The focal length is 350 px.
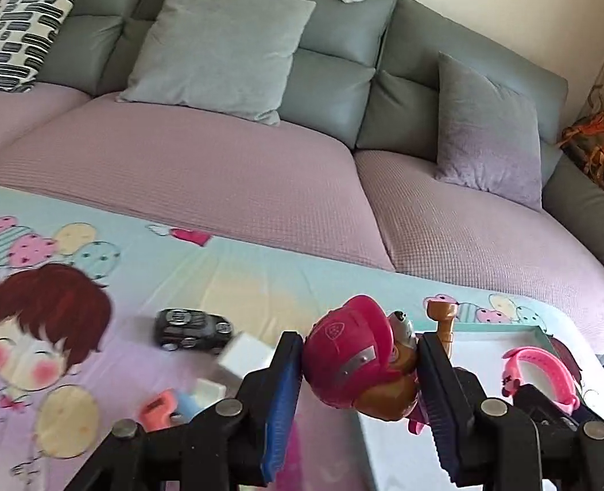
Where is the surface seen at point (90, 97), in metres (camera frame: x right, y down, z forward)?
(-0.646, -0.430, 0.846)

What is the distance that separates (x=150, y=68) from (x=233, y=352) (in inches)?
28.31

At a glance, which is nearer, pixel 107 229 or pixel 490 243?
pixel 107 229

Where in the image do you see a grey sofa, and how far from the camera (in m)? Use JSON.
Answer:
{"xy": [273, 179], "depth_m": 0.602}

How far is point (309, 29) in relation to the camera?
2.857 feet

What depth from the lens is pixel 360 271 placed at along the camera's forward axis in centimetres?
45.4

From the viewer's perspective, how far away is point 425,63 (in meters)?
0.928

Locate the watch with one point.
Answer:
(539, 366)

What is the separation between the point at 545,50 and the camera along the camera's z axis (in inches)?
42.54

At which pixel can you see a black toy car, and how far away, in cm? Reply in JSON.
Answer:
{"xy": [193, 329], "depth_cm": 28.9}

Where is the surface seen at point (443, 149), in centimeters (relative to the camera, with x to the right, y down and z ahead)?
(36.4, -25.5, 84.7)

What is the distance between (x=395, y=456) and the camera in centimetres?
25.3

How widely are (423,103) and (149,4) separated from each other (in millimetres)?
912

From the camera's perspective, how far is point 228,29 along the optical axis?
732 mm

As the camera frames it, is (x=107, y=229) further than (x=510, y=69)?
No

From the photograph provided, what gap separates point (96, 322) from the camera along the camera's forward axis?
28.2 centimetres

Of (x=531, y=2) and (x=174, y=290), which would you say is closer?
(x=174, y=290)

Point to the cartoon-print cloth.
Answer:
[14, 374]

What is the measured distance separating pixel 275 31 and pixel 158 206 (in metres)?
0.579

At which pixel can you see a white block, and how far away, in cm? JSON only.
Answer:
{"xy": [242, 352], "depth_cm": 28.5}

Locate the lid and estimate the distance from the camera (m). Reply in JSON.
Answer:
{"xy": [416, 466], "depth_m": 0.246}

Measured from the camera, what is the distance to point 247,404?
81 mm

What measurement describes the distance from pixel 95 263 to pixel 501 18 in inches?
59.27
